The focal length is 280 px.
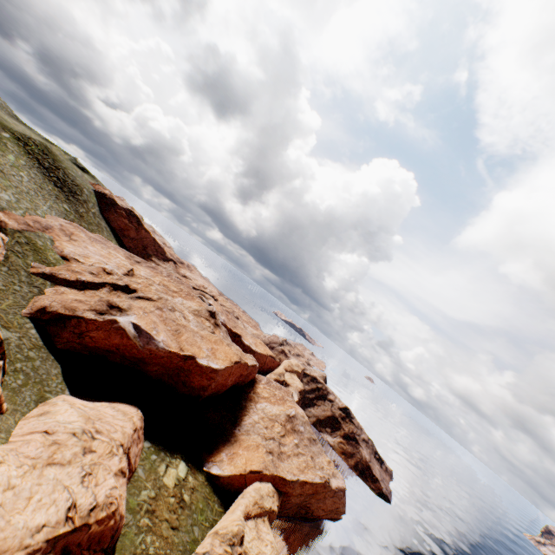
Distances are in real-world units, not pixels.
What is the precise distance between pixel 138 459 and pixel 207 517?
10280 mm

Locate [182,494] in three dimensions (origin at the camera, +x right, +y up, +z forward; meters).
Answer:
(-9.85, -22.54, 28.80)

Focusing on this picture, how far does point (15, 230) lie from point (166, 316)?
20995 millimetres

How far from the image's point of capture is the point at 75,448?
19.5 metres

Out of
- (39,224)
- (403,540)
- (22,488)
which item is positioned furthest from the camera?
(403,540)

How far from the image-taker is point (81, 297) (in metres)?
34.5

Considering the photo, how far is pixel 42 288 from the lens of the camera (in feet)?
104

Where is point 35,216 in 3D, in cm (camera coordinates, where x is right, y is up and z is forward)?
(-3488, 880, 3994)

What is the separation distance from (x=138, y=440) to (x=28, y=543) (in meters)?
13.3

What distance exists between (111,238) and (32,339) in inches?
1631

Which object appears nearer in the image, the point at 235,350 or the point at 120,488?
the point at 120,488

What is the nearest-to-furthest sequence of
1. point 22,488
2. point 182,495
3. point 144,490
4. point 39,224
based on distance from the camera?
point 22,488 → point 144,490 → point 182,495 → point 39,224

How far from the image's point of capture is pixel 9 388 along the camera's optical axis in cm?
2156

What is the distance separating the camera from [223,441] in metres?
39.9

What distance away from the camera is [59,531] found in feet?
50.5

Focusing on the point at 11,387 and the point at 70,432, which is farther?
the point at 11,387

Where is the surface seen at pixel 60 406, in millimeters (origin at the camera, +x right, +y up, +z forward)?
(-17662, -10470, 22562)

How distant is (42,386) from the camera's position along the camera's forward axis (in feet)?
78.8

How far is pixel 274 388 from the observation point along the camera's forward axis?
5994 centimetres

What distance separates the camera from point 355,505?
55.1 metres

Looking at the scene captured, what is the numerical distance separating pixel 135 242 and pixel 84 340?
154 feet

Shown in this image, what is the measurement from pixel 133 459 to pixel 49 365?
38.6 ft

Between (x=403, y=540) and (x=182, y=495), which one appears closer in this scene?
(x=182, y=495)
